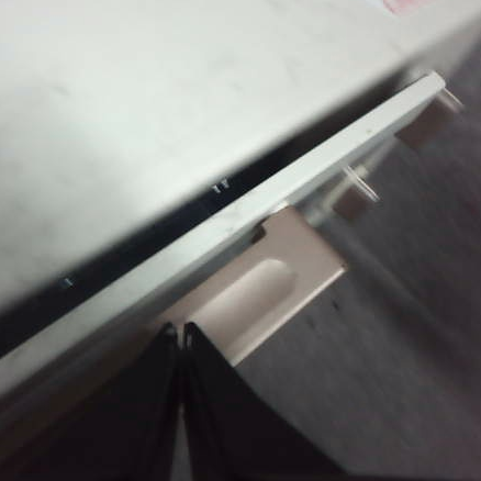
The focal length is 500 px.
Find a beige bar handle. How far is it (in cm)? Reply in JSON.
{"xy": [266, 284], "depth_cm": 13.5}
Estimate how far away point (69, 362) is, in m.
0.119
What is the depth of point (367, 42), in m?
0.170
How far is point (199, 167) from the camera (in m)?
0.137
